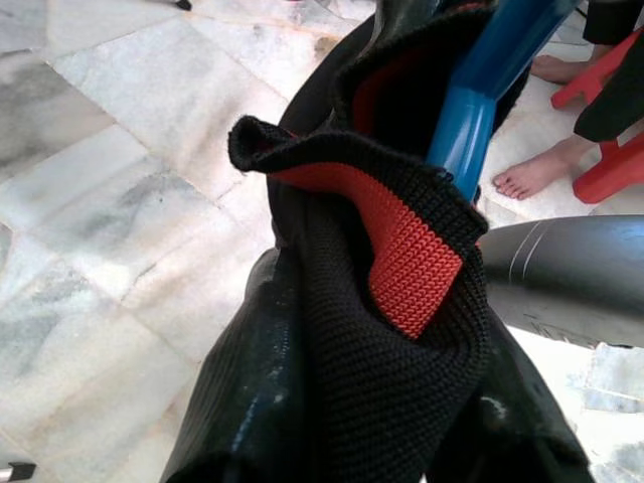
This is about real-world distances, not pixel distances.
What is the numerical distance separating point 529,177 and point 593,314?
827 millimetres

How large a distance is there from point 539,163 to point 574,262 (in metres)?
0.843

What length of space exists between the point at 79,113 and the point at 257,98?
39.5 cm

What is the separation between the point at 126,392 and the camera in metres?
0.738

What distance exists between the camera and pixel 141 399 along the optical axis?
0.739m

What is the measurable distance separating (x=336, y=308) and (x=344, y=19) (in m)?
1.197

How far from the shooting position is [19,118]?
0.885 metres

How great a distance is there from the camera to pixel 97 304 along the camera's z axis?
0.776m

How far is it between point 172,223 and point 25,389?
388 millimetres

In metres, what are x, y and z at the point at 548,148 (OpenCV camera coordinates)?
(0.612, -0.259, 1.106)

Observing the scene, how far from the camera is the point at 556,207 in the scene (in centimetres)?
104.5

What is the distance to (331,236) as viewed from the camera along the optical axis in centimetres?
6.7

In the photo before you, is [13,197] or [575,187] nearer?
[13,197]

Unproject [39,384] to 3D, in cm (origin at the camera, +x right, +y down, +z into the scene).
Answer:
(-50.7, 25.2, 72.1)

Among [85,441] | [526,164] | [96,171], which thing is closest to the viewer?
[85,441]

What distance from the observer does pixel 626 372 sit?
0.957 meters

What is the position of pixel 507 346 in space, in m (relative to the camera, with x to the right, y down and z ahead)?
(0.027, 0.015, 0.060)

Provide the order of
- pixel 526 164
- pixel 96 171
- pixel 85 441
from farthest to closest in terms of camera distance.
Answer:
pixel 526 164, pixel 96 171, pixel 85 441

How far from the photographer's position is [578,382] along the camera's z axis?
0.914m

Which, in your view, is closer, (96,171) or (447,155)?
(447,155)

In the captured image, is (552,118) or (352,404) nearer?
(352,404)

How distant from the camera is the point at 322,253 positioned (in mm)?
66

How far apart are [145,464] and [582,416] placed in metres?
0.898
